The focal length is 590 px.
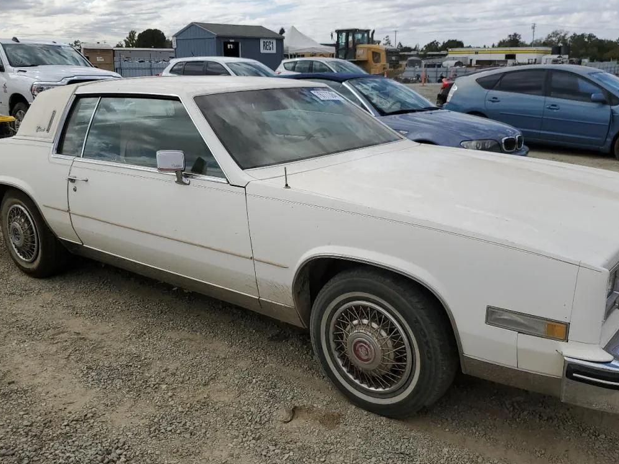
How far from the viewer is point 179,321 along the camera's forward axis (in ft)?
13.2

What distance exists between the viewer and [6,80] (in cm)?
1061

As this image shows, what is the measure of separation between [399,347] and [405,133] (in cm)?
460

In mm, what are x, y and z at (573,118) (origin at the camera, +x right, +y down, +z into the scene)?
(4332, -1859, 9642)

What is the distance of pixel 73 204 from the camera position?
4118 millimetres

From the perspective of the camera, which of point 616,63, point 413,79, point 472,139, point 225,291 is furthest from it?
point 616,63

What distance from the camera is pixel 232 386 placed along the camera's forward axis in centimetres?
323

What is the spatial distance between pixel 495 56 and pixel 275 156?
50137 millimetres

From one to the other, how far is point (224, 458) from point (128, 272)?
2717 mm

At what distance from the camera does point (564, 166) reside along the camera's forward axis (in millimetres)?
3680

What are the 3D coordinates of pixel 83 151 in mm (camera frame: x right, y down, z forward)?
(-1550, -555, 4087)

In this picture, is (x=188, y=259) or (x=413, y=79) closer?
(x=188, y=259)

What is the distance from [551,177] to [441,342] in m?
1.29

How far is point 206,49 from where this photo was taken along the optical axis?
105ft

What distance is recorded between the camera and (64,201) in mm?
4187

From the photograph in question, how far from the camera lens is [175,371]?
3.40 meters

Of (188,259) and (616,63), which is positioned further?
(616,63)

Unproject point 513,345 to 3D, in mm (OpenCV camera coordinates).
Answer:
(830, 463, 2378)

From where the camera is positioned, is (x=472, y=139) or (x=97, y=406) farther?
(x=472, y=139)

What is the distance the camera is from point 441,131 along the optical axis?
274 inches

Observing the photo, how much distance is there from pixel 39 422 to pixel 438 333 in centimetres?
200

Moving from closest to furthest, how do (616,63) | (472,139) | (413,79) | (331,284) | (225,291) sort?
1. (331,284)
2. (225,291)
3. (472,139)
4. (413,79)
5. (616,63)

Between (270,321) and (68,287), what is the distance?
176 centimetres
